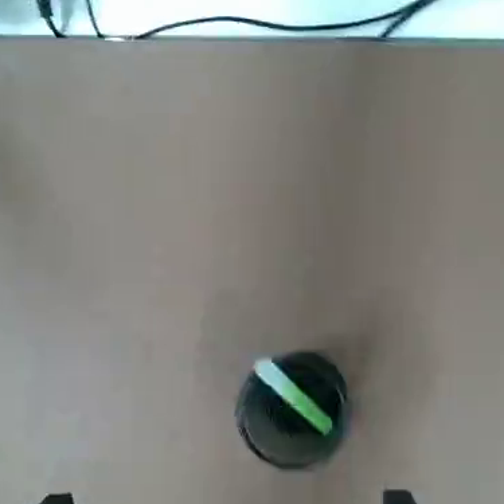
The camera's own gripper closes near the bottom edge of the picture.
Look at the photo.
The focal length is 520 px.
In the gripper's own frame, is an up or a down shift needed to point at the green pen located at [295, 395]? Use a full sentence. In the gripper's own frame, the vertical direction toward the green pen located at [295, 395] is down.
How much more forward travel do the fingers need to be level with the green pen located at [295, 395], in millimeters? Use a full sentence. Moving straight along its axis, the tool tip reaches the level of the green pen located at [295, 395] after 267 millimeters.
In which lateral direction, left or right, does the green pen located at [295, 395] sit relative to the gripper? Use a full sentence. With the gripper as reference, the green pen located at [295, 395] sits to the right.
